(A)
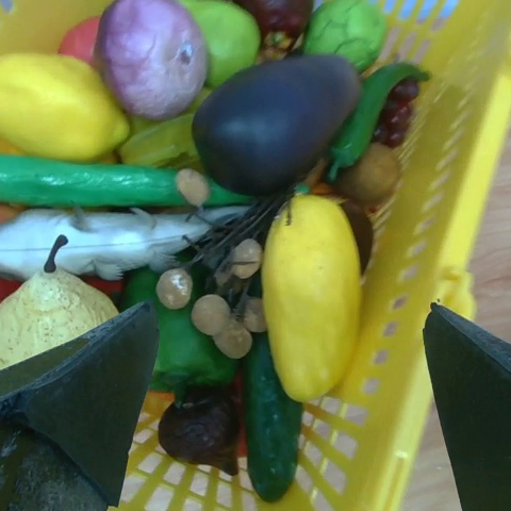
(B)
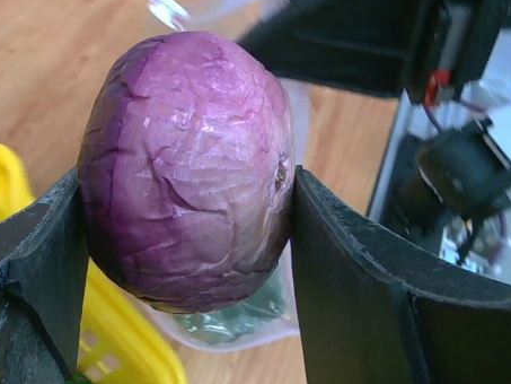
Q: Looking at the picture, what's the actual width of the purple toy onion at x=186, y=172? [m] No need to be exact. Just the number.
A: 0.05
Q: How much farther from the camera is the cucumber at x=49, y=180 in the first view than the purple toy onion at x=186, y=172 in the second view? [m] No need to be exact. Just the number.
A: 0.16
